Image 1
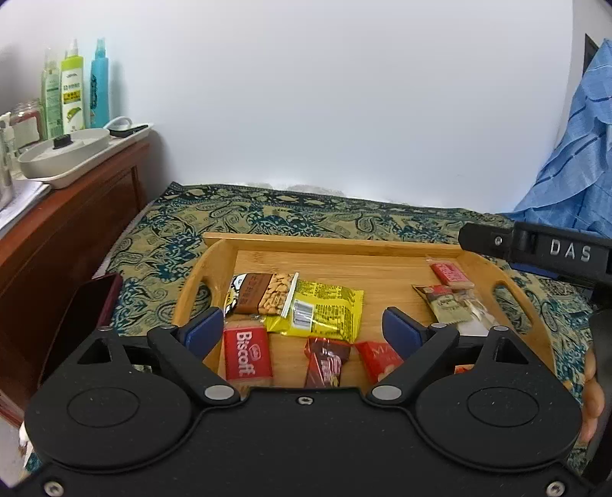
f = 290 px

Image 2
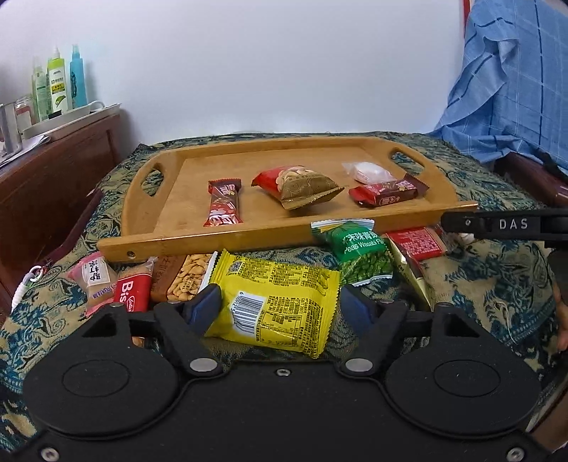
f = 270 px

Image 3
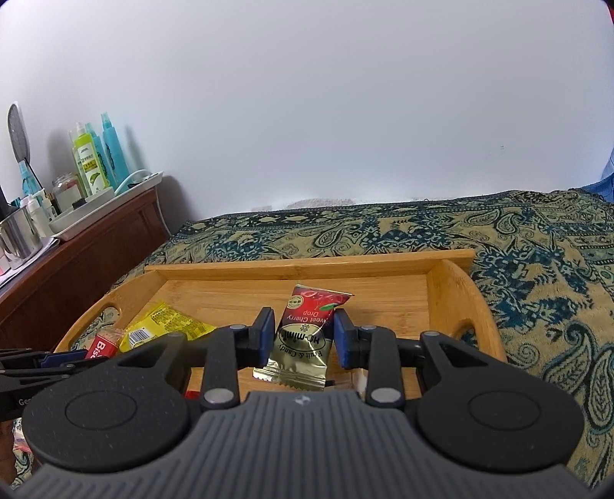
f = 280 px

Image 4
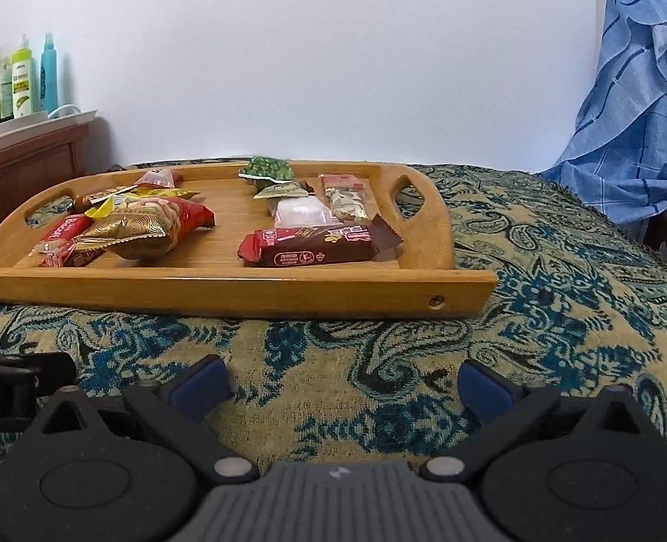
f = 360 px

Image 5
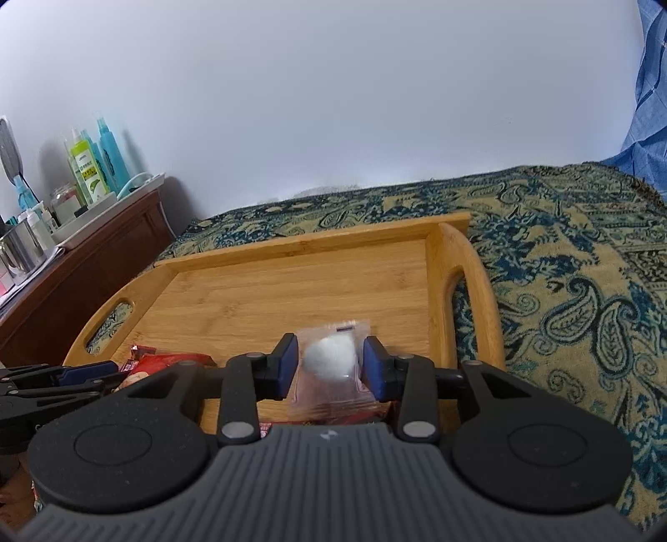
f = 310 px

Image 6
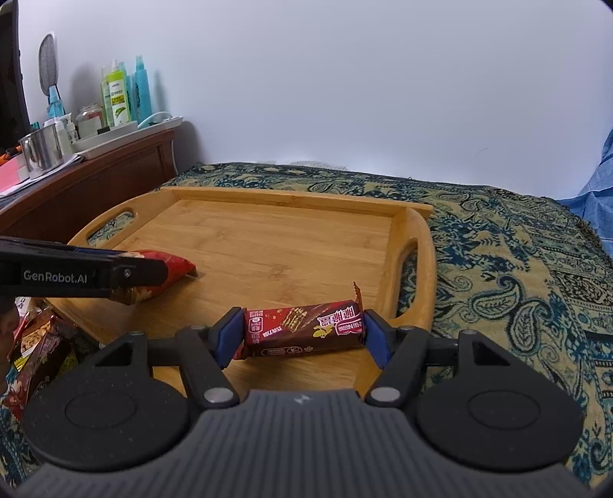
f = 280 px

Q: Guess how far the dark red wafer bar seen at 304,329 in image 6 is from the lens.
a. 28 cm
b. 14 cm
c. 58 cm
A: b
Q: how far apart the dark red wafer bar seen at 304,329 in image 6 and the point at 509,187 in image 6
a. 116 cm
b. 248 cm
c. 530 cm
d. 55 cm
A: d
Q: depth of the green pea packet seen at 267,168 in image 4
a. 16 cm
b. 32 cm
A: b
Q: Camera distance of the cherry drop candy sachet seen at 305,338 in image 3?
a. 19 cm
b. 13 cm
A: b
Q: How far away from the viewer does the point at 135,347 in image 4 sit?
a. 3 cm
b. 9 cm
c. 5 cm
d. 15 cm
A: d
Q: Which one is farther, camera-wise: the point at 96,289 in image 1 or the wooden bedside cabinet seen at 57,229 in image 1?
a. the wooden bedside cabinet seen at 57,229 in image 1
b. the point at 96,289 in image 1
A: b
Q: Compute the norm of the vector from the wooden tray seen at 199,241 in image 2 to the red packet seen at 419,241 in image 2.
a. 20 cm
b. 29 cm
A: a
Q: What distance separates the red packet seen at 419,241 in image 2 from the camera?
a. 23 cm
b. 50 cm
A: a
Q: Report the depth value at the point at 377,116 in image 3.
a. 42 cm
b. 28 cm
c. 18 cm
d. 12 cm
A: a
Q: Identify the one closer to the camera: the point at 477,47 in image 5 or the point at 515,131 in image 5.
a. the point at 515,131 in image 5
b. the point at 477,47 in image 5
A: b
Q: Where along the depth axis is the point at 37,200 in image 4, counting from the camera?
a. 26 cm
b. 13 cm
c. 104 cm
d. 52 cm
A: a
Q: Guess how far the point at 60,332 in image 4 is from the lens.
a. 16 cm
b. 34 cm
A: a
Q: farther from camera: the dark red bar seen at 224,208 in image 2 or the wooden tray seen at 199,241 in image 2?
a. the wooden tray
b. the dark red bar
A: b
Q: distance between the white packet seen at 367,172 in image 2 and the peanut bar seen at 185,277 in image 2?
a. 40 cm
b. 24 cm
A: b
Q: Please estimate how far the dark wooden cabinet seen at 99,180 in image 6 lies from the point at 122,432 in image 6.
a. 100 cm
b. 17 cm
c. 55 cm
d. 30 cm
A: c
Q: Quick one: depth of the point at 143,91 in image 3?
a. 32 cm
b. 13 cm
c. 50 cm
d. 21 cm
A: c
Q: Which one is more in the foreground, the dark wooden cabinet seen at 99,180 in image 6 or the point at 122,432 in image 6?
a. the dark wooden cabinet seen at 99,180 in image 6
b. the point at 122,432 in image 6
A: b
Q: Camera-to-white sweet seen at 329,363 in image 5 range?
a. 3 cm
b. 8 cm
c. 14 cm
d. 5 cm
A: c
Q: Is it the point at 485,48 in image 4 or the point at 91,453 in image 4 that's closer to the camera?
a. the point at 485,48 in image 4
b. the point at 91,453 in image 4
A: b
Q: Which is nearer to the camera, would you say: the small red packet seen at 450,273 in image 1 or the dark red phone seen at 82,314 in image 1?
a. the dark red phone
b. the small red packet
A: a
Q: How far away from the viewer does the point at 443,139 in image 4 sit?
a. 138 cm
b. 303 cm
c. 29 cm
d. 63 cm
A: d
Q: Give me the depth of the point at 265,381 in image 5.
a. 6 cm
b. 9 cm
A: b
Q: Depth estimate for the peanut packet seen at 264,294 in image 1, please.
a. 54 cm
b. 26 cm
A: b
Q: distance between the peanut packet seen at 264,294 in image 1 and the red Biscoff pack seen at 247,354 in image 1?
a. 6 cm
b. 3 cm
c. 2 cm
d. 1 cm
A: a
